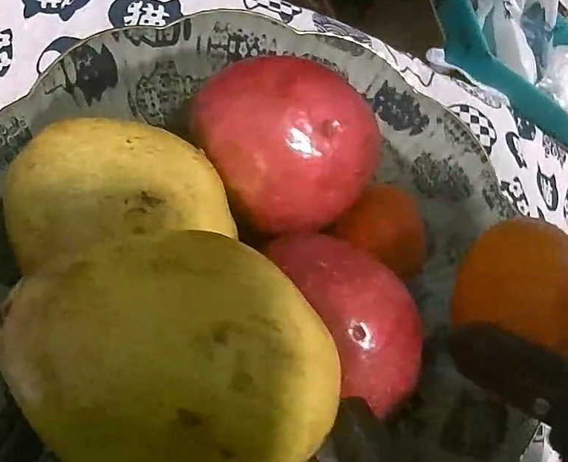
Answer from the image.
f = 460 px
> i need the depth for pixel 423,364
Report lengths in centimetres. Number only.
20.9
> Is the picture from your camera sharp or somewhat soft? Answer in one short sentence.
The picture is somewhat soft, with fine details smeared.
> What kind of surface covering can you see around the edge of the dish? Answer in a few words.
A white cloth with dark cat patterns
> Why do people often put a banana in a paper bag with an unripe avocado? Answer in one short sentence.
The banana gives off ethylene gas, which helps the avocado ripen faster.
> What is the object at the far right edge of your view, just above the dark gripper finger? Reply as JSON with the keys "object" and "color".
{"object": "round fruit", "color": "orange"}
